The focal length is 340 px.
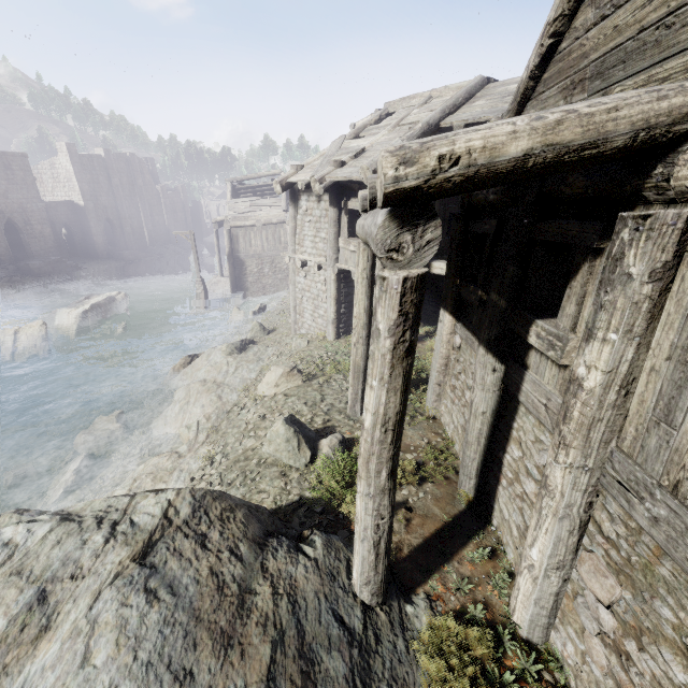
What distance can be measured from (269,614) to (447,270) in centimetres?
649

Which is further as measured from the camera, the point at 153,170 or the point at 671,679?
the point at 153,170

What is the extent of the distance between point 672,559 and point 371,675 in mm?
2939

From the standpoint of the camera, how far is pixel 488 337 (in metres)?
5.09

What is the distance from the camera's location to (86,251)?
4269 cm

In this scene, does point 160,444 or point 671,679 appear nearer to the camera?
point 671,679

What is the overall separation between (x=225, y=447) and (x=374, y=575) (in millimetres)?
5750

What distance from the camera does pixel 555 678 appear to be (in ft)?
12.4

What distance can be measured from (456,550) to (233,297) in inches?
1009

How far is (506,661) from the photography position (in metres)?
3.89

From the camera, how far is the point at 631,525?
9.62 feet

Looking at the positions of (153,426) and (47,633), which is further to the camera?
(153,426)

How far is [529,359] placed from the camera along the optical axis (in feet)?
15.0

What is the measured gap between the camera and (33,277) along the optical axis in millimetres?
33094

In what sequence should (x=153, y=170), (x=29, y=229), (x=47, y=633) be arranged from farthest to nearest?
(x=153, y=170)
(x=29, y=229)
(x=47, y=633)

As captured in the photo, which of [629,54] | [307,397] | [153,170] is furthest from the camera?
[153,170]

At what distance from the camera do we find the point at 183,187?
57.5 m

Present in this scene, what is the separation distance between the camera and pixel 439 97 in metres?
12.8

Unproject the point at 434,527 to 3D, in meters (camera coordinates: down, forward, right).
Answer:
(2.96, 5.55, 1.46)

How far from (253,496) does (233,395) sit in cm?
531

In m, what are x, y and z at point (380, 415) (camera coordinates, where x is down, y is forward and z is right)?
(0.67, 3.23, 0.34)

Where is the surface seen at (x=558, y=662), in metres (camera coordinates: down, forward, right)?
(3.49, 3.77, 2.35)

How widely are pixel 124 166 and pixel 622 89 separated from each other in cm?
5764
